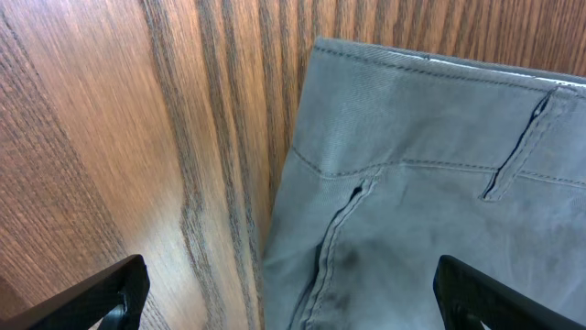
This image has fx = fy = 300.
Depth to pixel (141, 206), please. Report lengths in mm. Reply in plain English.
The z-distance from the camera to pixel (141, 206) is 129 mm.
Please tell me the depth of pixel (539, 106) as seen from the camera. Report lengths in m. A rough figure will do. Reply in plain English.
Pixel (539, 106) appears at a camera distance of 0.12 m.
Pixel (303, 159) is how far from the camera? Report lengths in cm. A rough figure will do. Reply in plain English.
Seen from the camera, pixel (303, 159) lies at a depth of 12 cm.
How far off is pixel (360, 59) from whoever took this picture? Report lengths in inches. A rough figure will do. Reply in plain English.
Pixel (360, 59) appears at a camera distance of 4 in.
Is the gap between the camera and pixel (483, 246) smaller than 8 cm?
no
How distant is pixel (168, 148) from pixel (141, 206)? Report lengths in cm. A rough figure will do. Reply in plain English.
Measured point to point, pixel (141, 206) and pixel (168, 148) are 3 cm apart.
